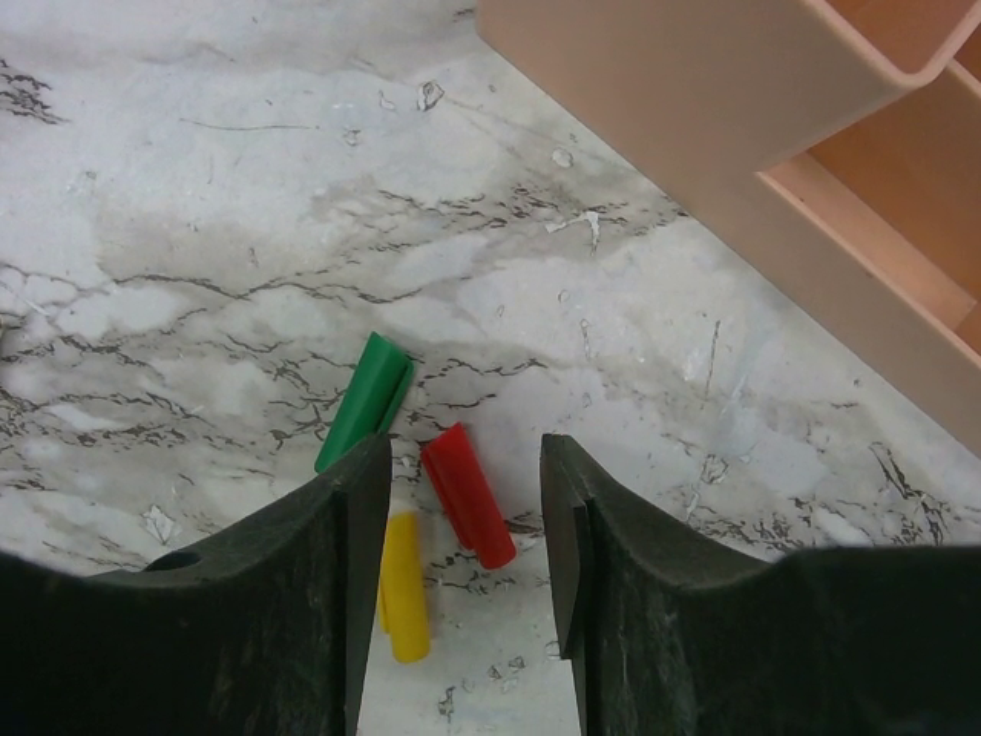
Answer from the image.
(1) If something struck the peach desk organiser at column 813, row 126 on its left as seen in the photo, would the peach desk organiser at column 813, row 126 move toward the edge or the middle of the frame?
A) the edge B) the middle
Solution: A
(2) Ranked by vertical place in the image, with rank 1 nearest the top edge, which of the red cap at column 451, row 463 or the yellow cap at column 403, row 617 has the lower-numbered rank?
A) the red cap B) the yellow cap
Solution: A
